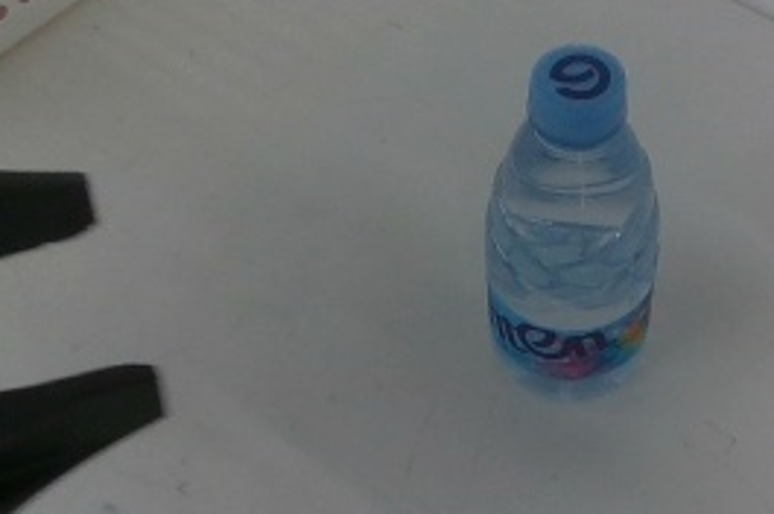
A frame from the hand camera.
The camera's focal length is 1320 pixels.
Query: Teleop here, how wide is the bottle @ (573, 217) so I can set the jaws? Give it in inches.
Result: 2.4 in.
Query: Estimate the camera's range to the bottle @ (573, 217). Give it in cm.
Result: 45.3 cm.
